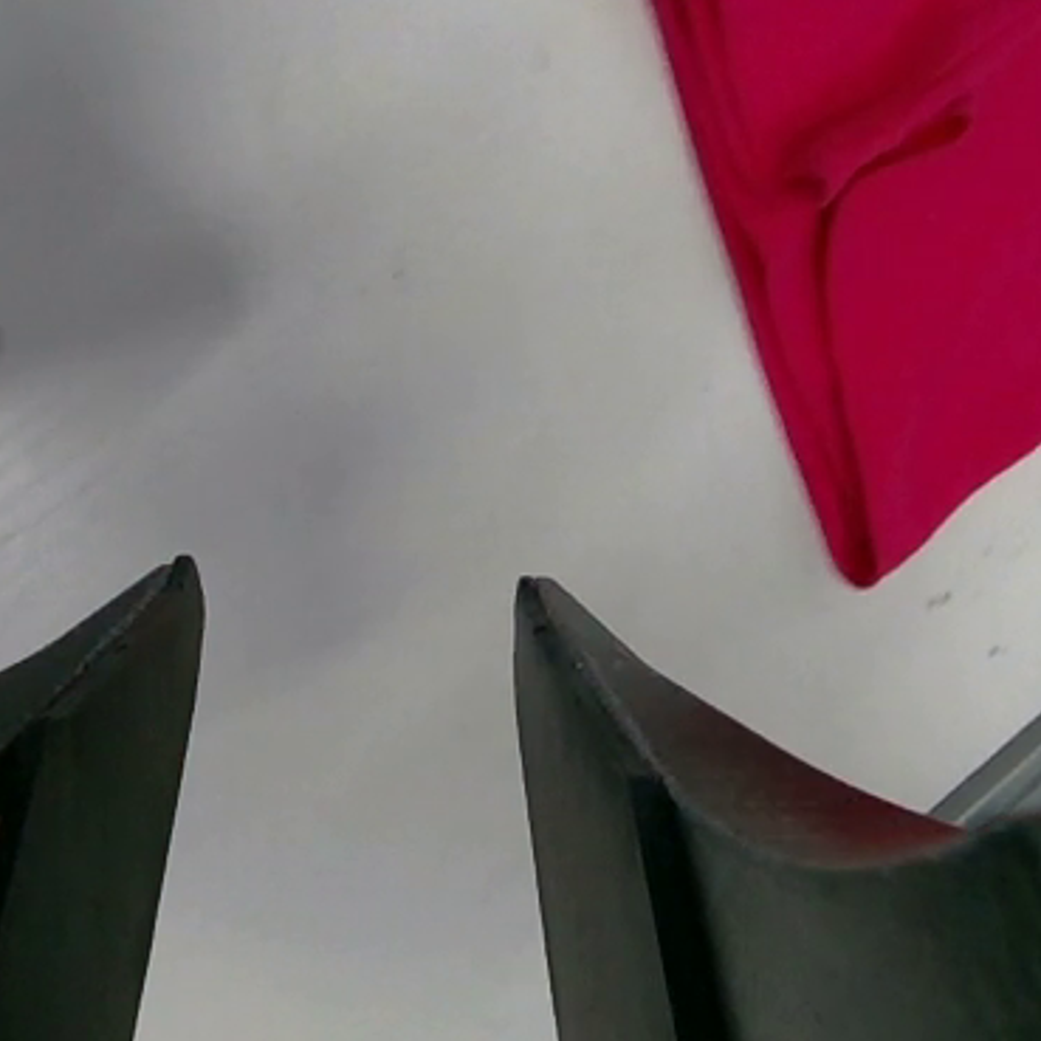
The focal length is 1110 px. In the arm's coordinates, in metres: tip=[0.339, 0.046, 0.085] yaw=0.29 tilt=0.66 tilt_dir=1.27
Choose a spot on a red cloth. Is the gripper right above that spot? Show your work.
Red cloth: at (983, 23)
Going straight down, the gripper lands at: (214, 430)
Error right in the picture ≈ 0.178 m
Error up in the picture ≈ 0.078 m
Picture right, in the arm's axes = (cos(yaw), sin(yaw)) = (cos(0.29), sin(0.29)) = (0.958, 0.286)
Picture up, in the arm's axes = (-sin(yaw), cos(yaw)) = (-0.286, 0.958)
Move = error right × picture right + error up × picture up = 0.178 × (0.958, 0.286) + 0.078 × (-0.286, 0.958) = (0.148, 0.126) m
New position = tip + move = (0.339, 0.046) + (0.148, 0.126) = (0.487, 0.172) m
Length of the move = √(0.148² + 0.126²) = 0.194 m
Lined up (within 0.02 m)? 0.194 ≥ 0.02, so no
